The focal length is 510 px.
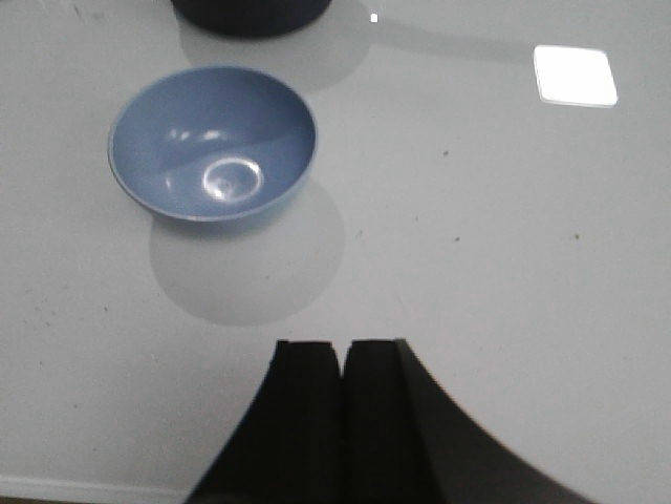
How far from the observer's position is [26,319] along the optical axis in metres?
0.33

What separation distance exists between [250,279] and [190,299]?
0.134 ft

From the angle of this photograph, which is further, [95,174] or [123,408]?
[95,174]

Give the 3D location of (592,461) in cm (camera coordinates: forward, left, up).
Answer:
(30.4, -15.2, -12.9)

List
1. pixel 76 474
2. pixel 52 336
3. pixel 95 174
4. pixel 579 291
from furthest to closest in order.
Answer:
pixel 95 174 → pixel 579 291 → pixel 52 336 → pixel 76 474

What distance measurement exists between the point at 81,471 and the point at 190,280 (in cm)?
12.5

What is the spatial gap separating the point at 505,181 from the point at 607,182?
0.08 meters

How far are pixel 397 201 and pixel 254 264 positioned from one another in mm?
118

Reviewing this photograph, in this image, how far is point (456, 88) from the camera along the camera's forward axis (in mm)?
452

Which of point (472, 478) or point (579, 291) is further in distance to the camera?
point (579, 291)

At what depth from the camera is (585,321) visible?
0.35 metres

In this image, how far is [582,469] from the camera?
0.989 feet

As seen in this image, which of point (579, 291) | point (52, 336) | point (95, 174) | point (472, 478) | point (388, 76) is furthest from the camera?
point (388, 76)

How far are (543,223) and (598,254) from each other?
0.04 meters

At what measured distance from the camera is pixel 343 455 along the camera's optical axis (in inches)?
3.21

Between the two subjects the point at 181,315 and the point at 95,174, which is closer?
the point at 181,315

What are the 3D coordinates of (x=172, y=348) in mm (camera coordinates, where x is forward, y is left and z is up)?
(326, 100, -68)

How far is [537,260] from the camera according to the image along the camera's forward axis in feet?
1.21

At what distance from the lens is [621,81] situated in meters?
0.47

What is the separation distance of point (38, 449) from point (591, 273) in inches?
14.53

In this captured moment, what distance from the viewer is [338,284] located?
0.35 meters

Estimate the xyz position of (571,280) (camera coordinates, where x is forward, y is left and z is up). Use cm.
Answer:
(36.3, -16.8, -2.9)

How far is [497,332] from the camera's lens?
0.34m
